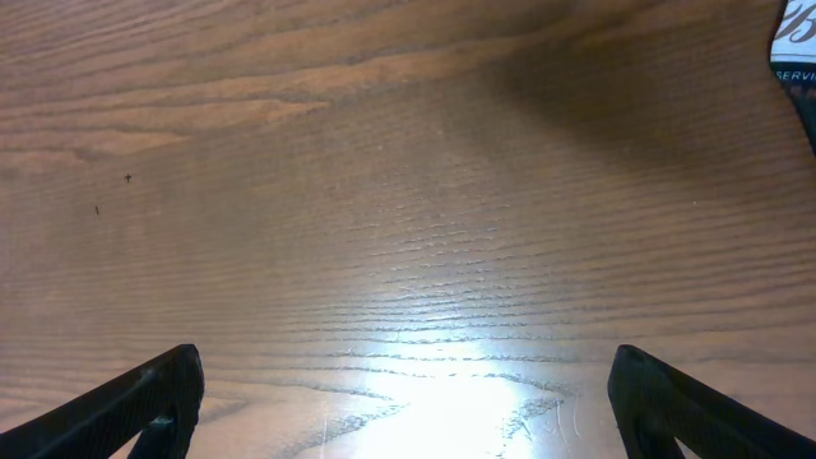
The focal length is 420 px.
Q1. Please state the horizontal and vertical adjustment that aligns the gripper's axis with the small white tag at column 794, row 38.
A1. The gripper should go 6.7 in to the right and 2.8 in up.

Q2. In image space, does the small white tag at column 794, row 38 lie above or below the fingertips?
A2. The small white tag at column 794, row 38 appears above the fingertips in the 2D image.

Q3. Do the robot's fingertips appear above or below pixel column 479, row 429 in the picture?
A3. The robot's fingertips appear above pixel column 479, row 429 in the picture.

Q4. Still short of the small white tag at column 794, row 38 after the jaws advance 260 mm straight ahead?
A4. no

